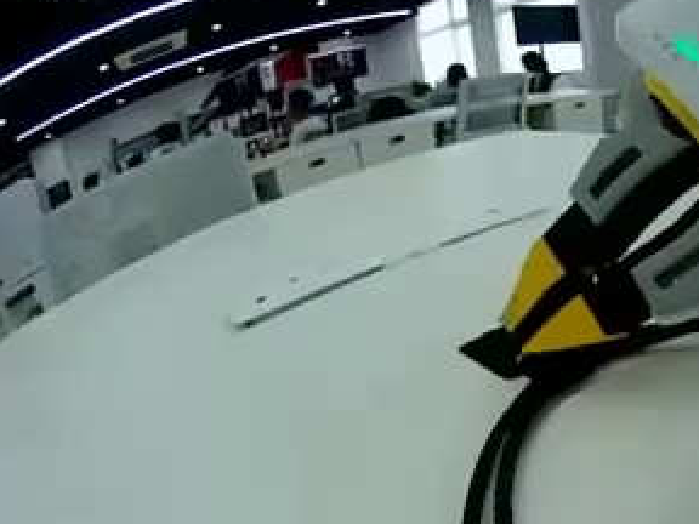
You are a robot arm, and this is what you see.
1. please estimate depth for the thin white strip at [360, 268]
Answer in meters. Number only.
0.424
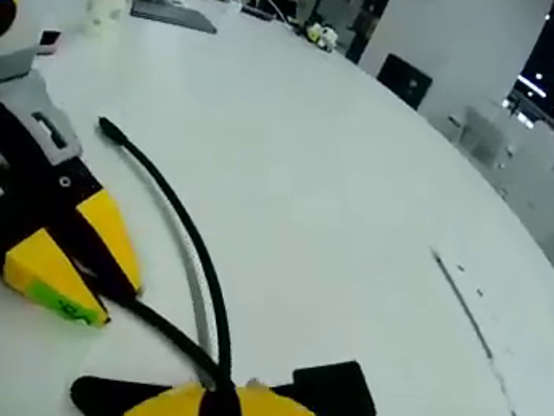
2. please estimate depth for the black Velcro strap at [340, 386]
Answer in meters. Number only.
0.158
